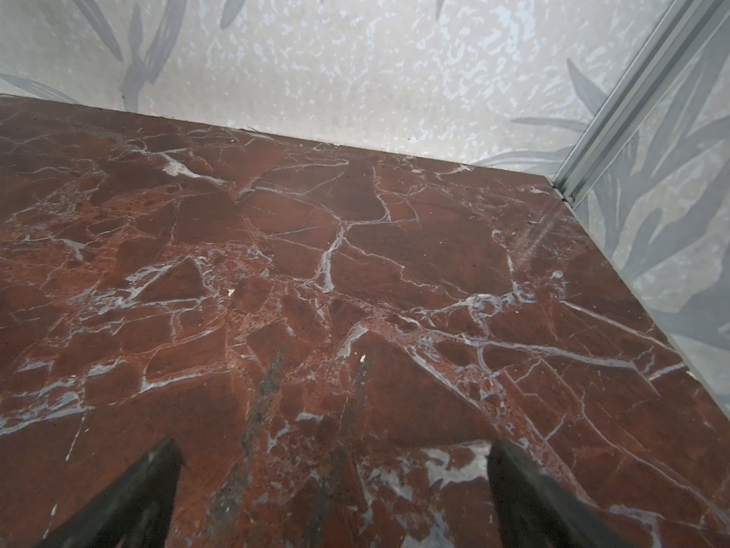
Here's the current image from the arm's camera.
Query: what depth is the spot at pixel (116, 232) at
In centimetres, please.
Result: 22.4 centimetres
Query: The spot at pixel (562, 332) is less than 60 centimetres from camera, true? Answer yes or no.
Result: yes
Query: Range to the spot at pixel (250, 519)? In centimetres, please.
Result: 13.4 centimetres
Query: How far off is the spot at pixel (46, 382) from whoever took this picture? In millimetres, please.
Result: 147 millimetres
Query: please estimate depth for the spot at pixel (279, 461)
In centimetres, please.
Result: 15.2 centimetres
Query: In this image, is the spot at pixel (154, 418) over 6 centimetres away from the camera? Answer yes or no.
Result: yes
